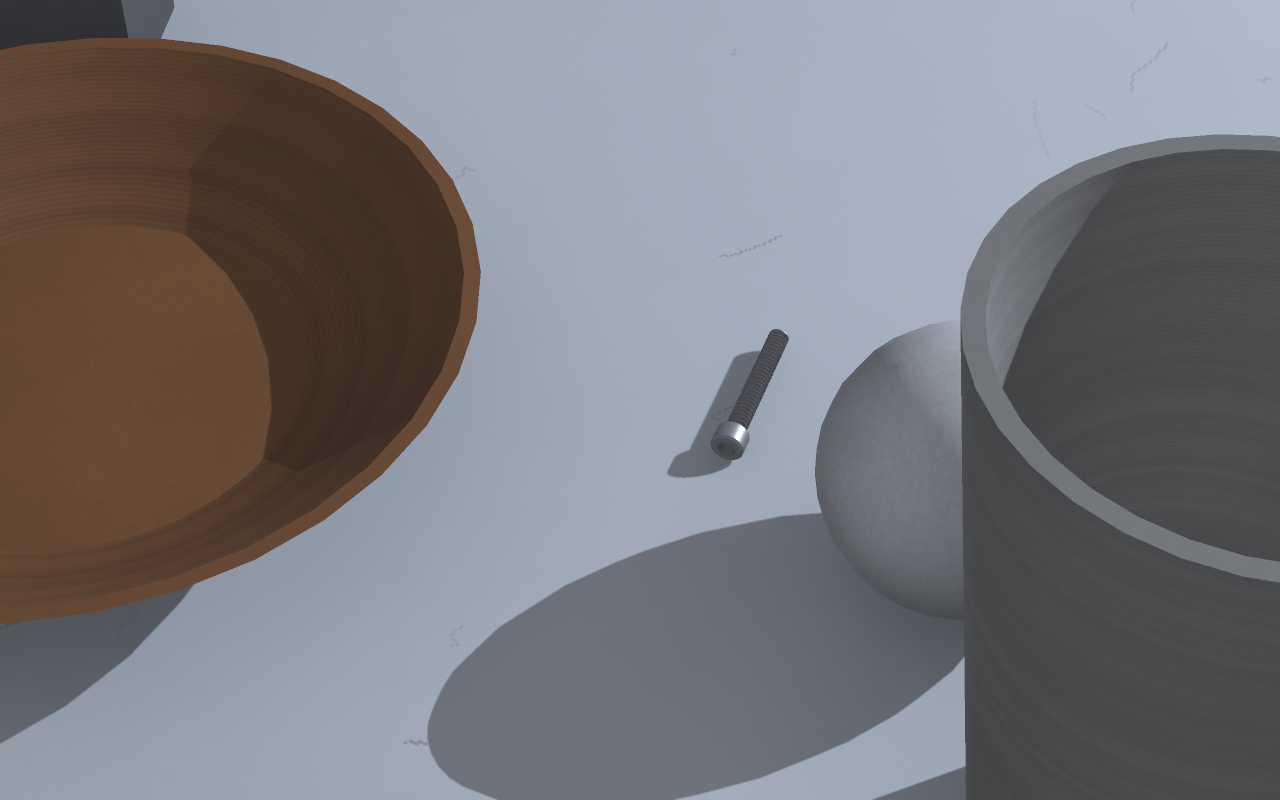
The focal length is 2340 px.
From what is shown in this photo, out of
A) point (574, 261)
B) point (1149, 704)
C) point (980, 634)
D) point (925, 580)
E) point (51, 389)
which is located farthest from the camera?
point (574, 261)

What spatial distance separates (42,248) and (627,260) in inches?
4.44

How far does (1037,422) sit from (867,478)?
0.050 meters

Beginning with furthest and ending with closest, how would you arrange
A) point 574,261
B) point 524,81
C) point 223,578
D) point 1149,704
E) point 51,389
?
1. point 524,81
2. point 574,261
3. point 51,389
4. point 223,578
5. point 1149,704

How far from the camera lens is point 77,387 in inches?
16.73

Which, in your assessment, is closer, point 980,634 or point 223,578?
point 980,634

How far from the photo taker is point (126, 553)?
0.392 metres

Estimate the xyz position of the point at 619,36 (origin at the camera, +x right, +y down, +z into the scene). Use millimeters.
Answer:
(-4, -78, 505)

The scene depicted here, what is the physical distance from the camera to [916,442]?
36.0 cm

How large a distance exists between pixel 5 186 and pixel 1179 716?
10.68 inches

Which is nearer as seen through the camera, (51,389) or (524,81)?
(51,389)

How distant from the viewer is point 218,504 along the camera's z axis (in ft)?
1.322

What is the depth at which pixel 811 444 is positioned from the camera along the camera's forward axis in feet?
1.378

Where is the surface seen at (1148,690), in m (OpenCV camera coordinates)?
(0.060, 0.034, 0.275)

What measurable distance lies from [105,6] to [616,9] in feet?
0.360

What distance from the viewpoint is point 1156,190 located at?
30.5 cm

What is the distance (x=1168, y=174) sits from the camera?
30.4 centimetres

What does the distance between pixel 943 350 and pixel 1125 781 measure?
9.5cm

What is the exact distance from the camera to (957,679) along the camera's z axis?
0.383 m

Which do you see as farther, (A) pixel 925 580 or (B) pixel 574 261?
(B) pixel 574 261

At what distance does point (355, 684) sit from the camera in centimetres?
38.2

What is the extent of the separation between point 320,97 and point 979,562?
0.206 meters

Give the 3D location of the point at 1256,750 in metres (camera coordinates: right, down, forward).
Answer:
(0.073, 0.042, 0.278)
